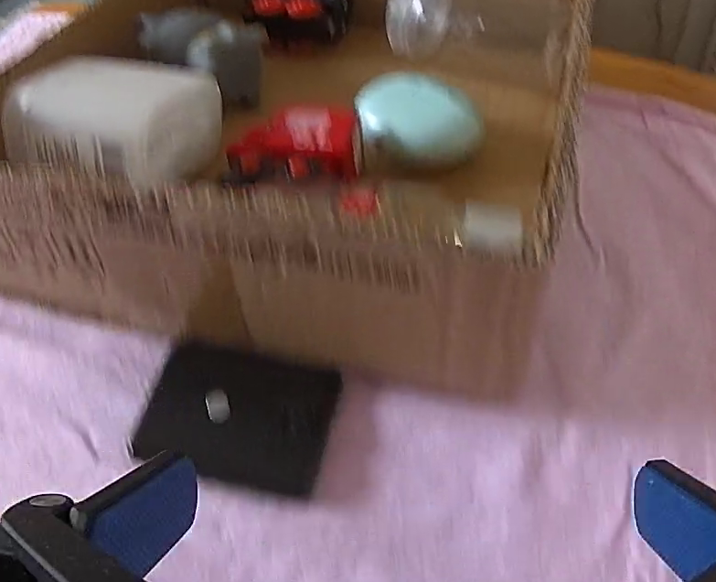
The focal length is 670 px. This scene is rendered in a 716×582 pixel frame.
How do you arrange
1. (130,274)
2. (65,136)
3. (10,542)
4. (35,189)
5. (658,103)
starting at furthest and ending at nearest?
(658,103) → (65,136) → (130,274) → (35,189) → (10,542)

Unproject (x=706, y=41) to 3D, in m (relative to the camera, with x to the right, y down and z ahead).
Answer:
(0.679, -0.500, 1.156)

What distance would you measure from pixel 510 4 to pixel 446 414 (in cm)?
22.2

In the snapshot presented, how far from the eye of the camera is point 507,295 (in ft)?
0.615

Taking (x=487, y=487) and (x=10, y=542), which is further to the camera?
(x=487, y=487)

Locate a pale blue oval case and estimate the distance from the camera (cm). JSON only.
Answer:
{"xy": [419, 123], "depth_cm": 27.9}

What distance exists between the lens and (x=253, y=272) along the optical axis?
213 millimetres

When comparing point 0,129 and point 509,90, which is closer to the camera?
point 0,129

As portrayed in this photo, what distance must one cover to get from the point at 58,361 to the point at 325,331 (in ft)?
0.380

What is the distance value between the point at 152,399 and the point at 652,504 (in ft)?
0.574

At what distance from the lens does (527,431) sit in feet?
0.746

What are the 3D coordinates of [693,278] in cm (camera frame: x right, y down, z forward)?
(14.5, -0.6, 27.0)

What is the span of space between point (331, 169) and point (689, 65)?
1.235 meters

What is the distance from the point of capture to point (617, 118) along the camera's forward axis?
0.351m

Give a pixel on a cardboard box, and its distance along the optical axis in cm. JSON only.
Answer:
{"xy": [295, 272], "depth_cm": 20.7}

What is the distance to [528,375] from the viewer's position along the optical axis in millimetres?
243

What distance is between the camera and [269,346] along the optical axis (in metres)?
0.242

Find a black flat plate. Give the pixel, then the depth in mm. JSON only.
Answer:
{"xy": [240, 418], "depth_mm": 227}

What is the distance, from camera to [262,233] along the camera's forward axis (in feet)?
0.649

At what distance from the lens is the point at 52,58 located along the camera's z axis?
0.299 m
